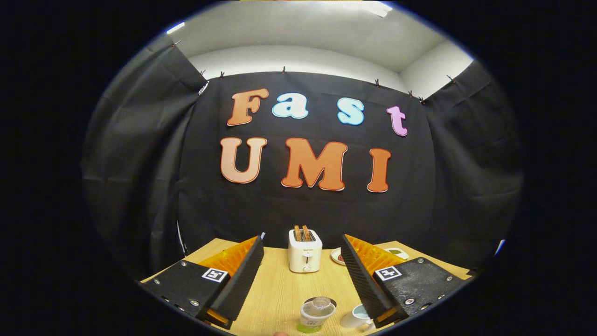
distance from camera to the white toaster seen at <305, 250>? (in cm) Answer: ~47.4cm.
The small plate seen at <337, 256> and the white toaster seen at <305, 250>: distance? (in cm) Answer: ~22.6cm.
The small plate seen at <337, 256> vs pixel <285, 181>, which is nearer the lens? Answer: The small plate seen at <337, 256>.
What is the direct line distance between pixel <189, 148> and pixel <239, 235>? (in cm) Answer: ~71.0cm.
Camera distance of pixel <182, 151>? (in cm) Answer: ~77.9cm.
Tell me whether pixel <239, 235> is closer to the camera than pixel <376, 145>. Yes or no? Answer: Yes.
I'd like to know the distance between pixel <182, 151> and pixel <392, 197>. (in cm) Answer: ~142.1cm.
